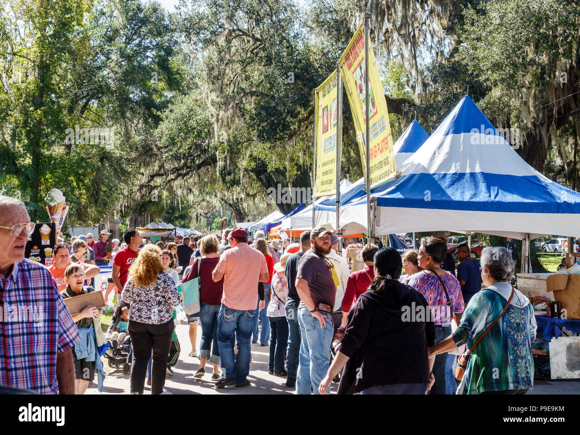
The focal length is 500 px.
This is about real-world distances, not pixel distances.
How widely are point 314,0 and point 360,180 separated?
13.7m

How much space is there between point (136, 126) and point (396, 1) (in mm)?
15737

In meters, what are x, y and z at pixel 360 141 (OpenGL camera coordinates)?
(1.02, 1.09, -7.25)

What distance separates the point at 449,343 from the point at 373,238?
4.73m

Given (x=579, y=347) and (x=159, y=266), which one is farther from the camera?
(x=579, y=347)

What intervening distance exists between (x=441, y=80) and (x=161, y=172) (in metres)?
15.8

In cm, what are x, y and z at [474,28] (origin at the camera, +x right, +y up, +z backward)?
(563, 577, -1540)

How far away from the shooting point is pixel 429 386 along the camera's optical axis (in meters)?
3.56

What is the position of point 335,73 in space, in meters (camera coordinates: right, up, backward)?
(0.75, 2.35, -8.19)

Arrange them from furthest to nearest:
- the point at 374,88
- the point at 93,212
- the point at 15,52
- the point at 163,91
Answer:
the point at 163,91 → the point at 93,212 → the point at 15,52 → the point at 374,88

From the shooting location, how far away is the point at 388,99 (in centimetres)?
2057

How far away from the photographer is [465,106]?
28.3 feet

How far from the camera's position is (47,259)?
10046mm

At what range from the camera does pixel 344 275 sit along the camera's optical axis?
6119 mm

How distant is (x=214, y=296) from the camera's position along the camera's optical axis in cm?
673

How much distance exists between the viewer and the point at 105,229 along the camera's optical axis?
35791mm

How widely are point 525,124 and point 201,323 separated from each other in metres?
12.0

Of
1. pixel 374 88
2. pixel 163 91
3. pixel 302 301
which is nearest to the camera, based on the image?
pixel 302 301

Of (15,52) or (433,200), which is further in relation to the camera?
(15,52)

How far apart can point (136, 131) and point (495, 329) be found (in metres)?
26.1

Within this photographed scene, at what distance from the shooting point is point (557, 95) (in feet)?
49.3

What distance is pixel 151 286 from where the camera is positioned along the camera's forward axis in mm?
5266

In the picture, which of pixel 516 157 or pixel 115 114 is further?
pixel 115 114
